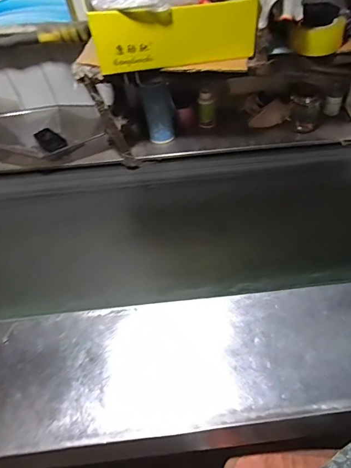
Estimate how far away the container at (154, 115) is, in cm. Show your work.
Edge pixels: (151, 79), (167, 143)
Real size ≈ 18.0 cm
Size in the image = sqrt((167 - 151)^2 + (143 - 79)^2) = 66 px
Focal length ≈ 370 px
Depth = focal length * real size / size in the image = 370 * 18.0 / 66 = 100.9 cm
